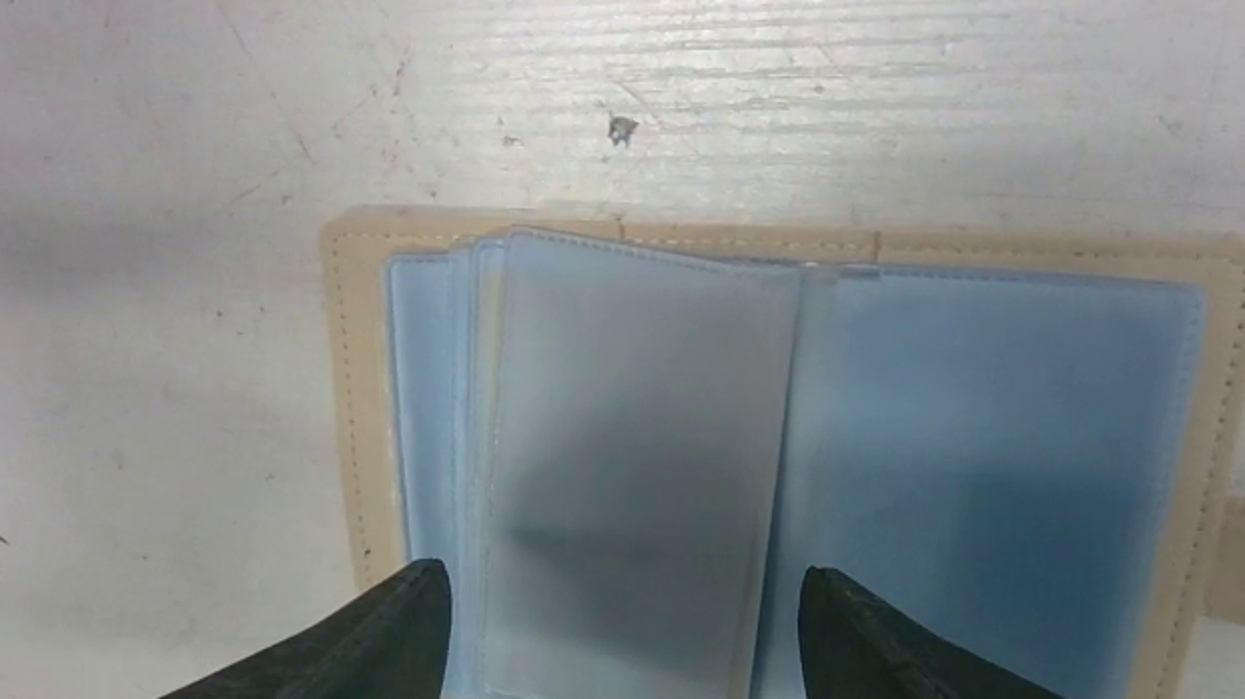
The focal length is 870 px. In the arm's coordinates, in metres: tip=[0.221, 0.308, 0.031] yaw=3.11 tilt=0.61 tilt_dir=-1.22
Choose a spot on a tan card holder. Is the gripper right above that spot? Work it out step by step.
Tan card holder: pixel (351, 407)
Where the gripper would land: (646, 543)
Gap right in the picture ≈ -0.064 m
Gap up in the picture ≈ 0.021 m
Picture right, in the arm's axes = (cos(yaw), sin(yaw)) = (cos(3.11), sin(3.11)) = (-1.000, 0.032)
Picture up, in the arm's axes = (-sin(yaw), cos(yaw)) = (-0.032, -1.000)
Move = gap right × picture right + gap up × picture up = -0.064 × (-1.000, 0.032) + 0.021 × (-0.032, -1.000) = (0.063, -0.023) m
Goal = tip + move = (0.221, 0.308) + (0.063, -0.023) = (0.284, 0.285) m
Distance to move = √(0.063² + (-0.023)²) = 0.067 m
Lined up (within 0.02 m)? 0.067 ≥ 0.02, so no
